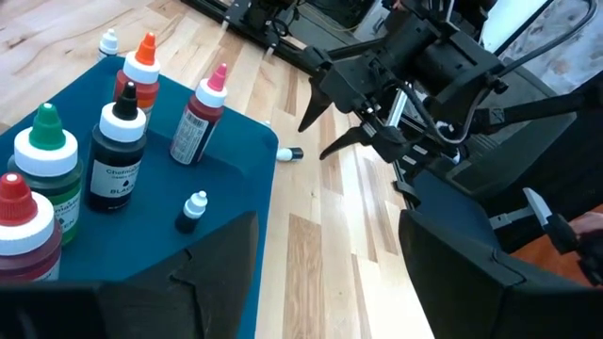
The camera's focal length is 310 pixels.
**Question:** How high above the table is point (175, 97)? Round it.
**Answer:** 0.05 meters

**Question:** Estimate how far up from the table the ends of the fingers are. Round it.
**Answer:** 0.19 meters

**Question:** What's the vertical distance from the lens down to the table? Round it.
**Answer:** 0.25 meters

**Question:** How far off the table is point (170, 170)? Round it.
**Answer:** 0.00 meters

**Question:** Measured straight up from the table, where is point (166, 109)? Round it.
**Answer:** 0.03 meters

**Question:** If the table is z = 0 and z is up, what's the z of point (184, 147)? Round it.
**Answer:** 0.03 meters

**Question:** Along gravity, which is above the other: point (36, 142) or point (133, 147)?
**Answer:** point (36, 142)

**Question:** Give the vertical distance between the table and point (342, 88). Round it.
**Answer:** 0.15 meters

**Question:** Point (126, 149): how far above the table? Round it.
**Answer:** 0.08 meters

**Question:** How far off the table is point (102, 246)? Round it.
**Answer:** 0.00 meters

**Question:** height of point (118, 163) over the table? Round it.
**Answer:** 0.07 meters

